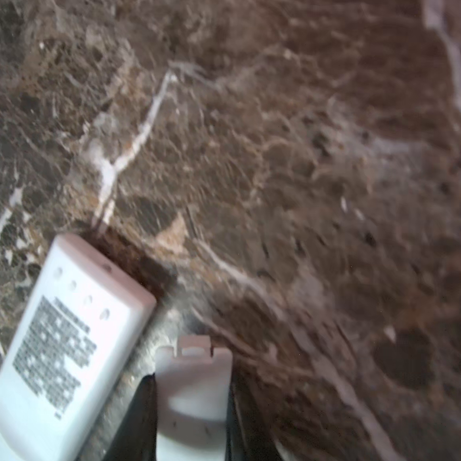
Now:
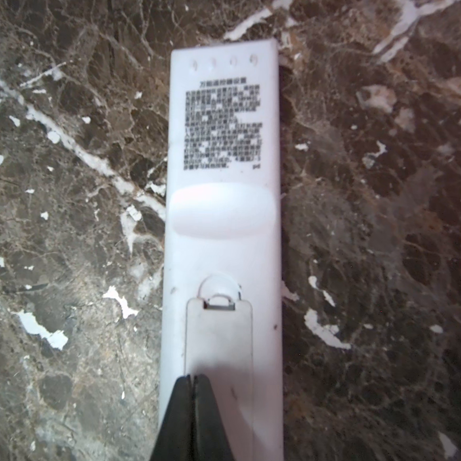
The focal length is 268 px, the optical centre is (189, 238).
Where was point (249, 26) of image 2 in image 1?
[0, 231]
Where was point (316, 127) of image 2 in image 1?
hidden
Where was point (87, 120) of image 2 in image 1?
out of view
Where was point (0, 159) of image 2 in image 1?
out of view
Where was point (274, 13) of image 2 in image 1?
[13, 211]
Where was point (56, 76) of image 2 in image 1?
out of view
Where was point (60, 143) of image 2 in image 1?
out of view
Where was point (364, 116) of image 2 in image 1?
hidden
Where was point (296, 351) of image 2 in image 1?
out of view
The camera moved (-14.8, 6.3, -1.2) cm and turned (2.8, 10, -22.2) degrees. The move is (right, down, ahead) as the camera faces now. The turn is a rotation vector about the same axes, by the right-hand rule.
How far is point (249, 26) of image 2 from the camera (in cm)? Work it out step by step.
Same point in image 1: (0, 231)
Lens distortion: small, but non-square pixels can throw off triangulation
Depth ~ 13.9 cm
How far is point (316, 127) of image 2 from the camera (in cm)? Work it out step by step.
Same point in image 1: hidden, so can't triangulate
Depth ~ 12.7 cm
